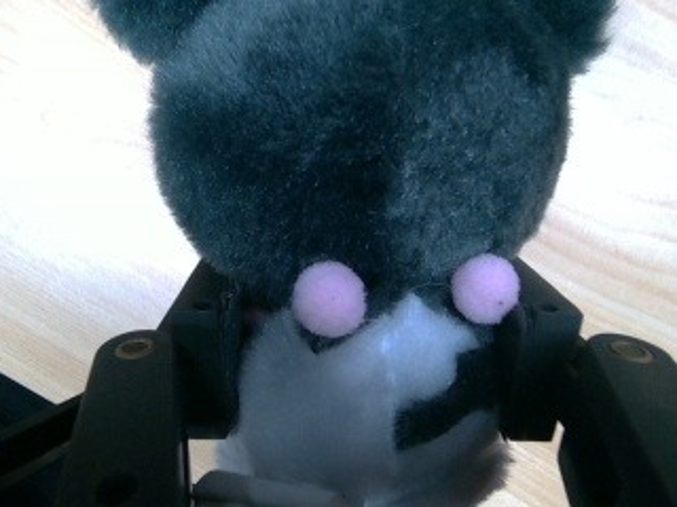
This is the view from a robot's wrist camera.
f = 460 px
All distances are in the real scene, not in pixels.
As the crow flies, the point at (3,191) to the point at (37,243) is 3.2cm.
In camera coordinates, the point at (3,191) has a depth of 23.1cm.
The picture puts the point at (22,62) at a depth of 22.2cm.
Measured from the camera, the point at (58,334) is 24.3cm away.
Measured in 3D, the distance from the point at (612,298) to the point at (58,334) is 29.6cm.
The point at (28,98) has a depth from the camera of 22.4cm.
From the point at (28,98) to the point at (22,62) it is 1.8cm.
